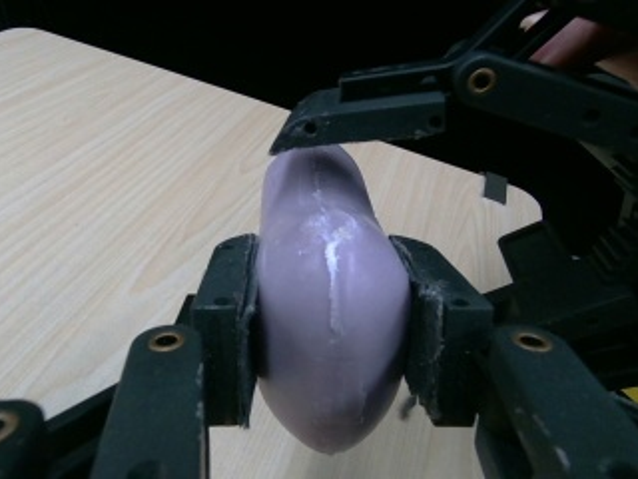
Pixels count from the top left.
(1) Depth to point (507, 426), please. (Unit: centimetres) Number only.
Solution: 6.4
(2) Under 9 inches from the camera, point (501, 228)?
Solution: Nope
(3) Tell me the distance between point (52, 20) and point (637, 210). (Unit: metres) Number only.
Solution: 1.415
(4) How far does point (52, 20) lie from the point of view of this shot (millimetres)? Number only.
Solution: 1121
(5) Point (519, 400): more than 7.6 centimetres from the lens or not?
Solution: Nope
